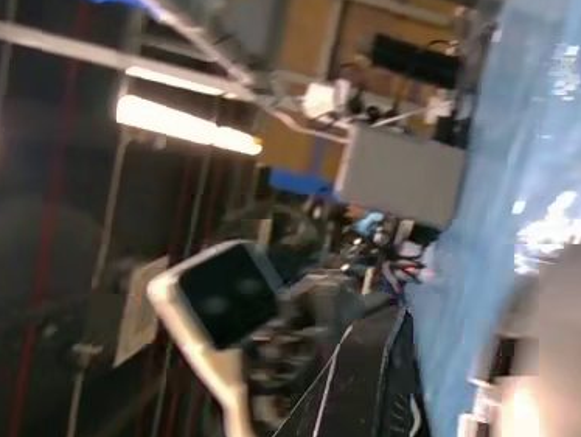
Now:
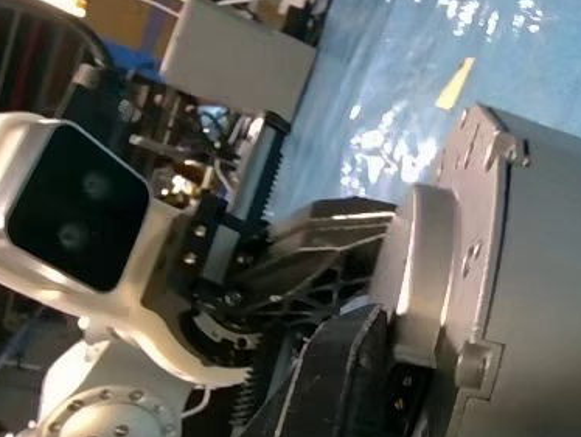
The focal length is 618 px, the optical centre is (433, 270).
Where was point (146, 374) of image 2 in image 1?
out of view
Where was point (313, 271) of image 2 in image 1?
hidden
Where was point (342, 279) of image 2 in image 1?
hidden
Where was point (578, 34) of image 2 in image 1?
out of view
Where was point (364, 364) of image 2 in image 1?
on the gripper
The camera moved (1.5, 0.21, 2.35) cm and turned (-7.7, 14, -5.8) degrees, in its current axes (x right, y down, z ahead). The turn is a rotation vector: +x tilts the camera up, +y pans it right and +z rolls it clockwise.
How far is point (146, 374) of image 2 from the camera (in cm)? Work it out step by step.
Same point in image 1: out of view, so can't triangulate
Depth ≈ 25.4 cm
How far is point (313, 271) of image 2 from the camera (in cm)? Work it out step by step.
Same point in image 1: hidden, so can't triangulate
Depth ≈ 16.3 cm
